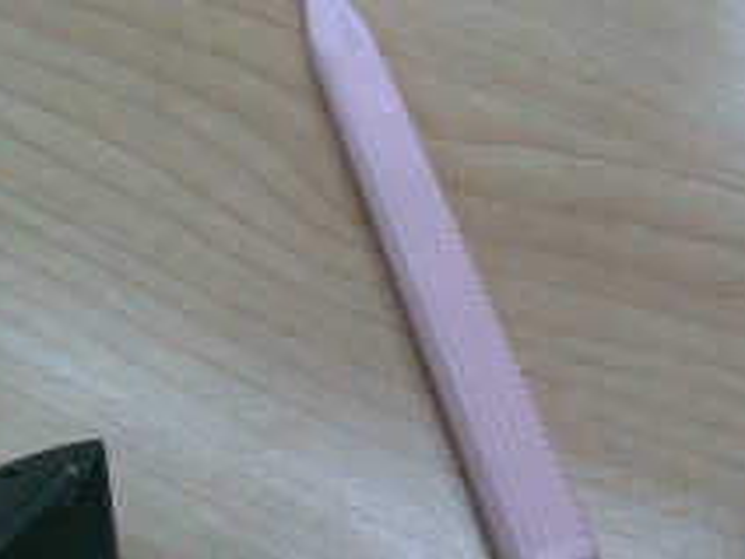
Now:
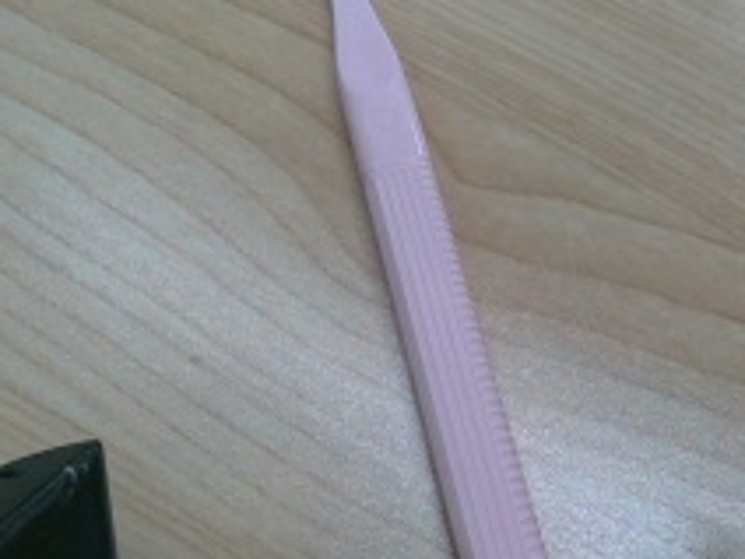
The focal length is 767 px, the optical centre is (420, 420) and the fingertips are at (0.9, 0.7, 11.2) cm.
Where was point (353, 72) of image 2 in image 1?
[325, 39]
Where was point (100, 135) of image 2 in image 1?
[73, 112]
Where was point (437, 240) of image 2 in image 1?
[420, 178]
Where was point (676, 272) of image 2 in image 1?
[655, 205]
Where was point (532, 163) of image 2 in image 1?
[504, 119]
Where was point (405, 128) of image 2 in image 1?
[381, 84]
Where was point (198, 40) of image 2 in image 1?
[170, 31]
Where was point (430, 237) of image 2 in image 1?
[413, 175]
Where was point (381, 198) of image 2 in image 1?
[361, 144]
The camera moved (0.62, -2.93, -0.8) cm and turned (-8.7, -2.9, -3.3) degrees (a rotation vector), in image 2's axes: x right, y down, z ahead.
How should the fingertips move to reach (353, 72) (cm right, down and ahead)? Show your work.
In image 1: (325, 39)
Lens distortion: small
Without the rotation = (325, 39) rotated by (8.7, 2.9, 3.3) degrees = (385, -121)
Parallax in y = -121 − 72 = -193 px
Pixels from centre = -121 − 420 = -541 px
Depth = (focal length × move down − pixels from centre × move ahead) ÷ parallax = (767 × (-2.93) − (-541) × (-0.8)) ÷ (-193) = (-2247.31 − 432.8) ÷ (-193) = -2680.11 ÷ (-193) = 13.9 cm
Right of the camera = (x − centre x) × depth ÷ focal length = (353 − 420) × 13.9 ÷ 767 = -1.2 cm
Down from the camera = (y − centre y) × depth ÷ focal length = (72 − 420) × 13.9 ÷ 767 = -6.3 cm
From the fingertips = (right, down, depth) − fingertips = (-1.2, -6.3, 13.9) − (0.9, 0.7, 11.2) = (-2.1, -7.0, 2.7) cm
Would closing now pinch that exact spot? no
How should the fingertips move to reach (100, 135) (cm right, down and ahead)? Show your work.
In image 1: (73, 112)
Lens distortion: small
Without the rotation = (73, 112) rotated by (8.7, 2.9, 3.3) degrees = (116, -45)
Parallax in y = -45 − 135 = -180 px
Pixels from centre = -45 − 420 = -465 px
Depth = (focal length × move down − pixels from centre × move ahead) ÷ parallax = (767 × (-2.93) − (-465) × (-0.8)) ÷ (-180) = (-2247.31 − 372) ÷ (-180) = -2619.31 ÷ (-180) = 14.6 cm
Right of the camera = (x − centre x) × depth ÷ focal length = (100 − 420) × 14.6 ÷ 767 = -6.1 cm
Down from the camera = (y − centre y) × depth ÷ focal length = (135 − 420) × 14.6 ÷ 767 = -5.4 cm
From the fingertips = (right, down, depth) − fingertips = (-6.1, -5.4, 14.6) − (0.9, 0.7, 11.2) = (-7.0, -6.1, 3.4) cm
Would closing now pinch that exact spot? no
